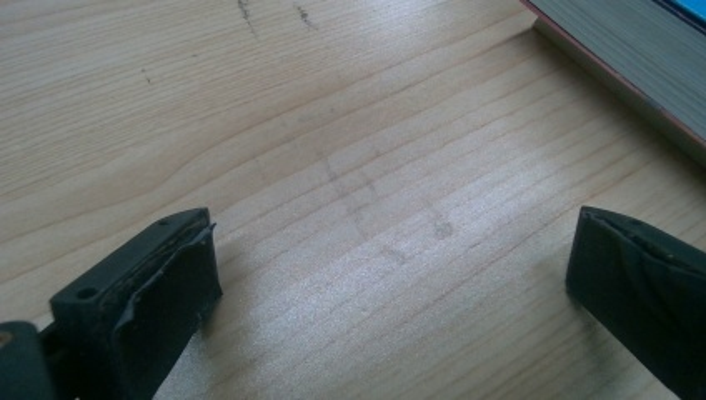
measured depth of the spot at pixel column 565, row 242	4.0 in
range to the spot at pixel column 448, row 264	3.9 in
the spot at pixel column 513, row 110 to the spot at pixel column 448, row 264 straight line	2.4 in
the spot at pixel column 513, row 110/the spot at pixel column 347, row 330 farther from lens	the spot at pixel column 513, row 110
